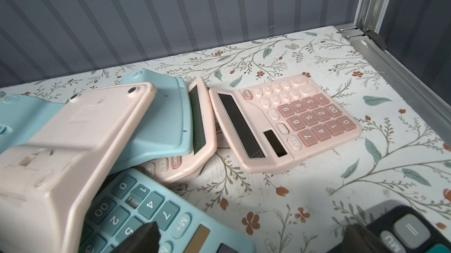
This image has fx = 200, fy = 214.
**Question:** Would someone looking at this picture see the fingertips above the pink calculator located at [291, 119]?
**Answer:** No.

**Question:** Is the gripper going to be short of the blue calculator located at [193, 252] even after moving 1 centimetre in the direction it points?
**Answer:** Yes.

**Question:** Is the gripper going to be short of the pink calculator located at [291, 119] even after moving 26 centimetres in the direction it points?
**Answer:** No.

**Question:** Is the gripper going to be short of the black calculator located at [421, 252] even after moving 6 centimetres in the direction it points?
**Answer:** No.

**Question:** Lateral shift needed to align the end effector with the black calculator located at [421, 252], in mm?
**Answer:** right 119

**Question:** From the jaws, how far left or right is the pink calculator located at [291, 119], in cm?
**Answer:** right 4.1

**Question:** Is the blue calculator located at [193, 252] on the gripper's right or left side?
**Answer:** left

